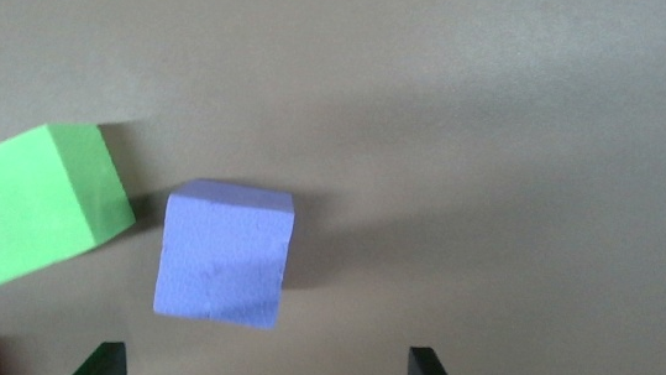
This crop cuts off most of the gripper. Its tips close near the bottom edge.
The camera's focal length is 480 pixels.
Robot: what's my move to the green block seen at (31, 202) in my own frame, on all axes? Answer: Left: 4.4 in / up: 2.0 in / forward: 2.3 in.
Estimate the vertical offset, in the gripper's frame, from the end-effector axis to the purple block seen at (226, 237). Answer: Up: 1.4 in.
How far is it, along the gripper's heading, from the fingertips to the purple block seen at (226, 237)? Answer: 2.4 in.
